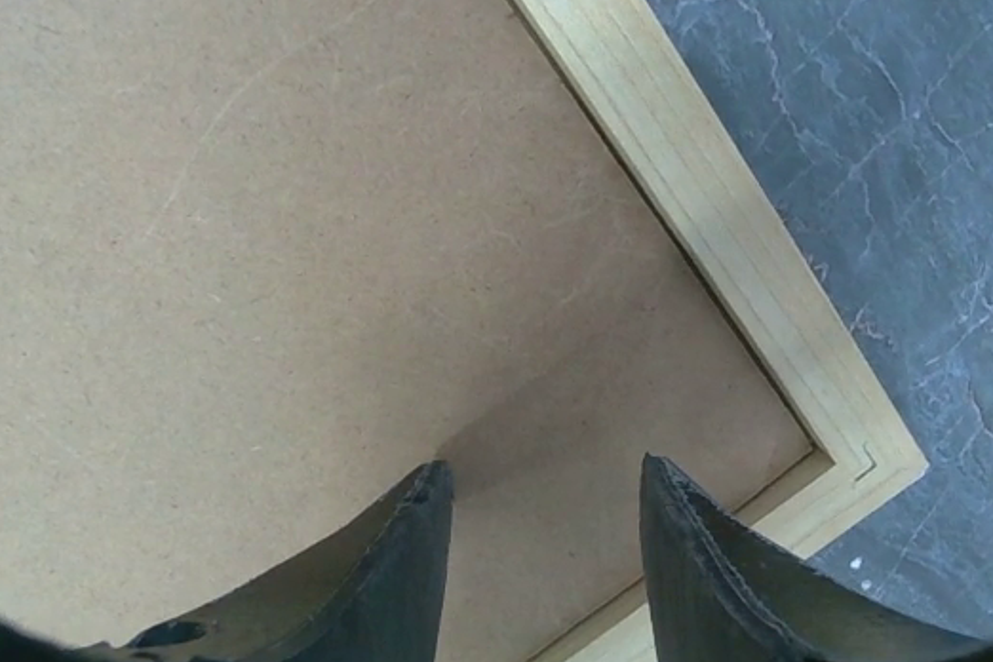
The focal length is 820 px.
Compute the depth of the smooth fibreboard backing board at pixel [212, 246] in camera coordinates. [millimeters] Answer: 131
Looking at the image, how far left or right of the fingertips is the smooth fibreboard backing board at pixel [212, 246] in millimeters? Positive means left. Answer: 53
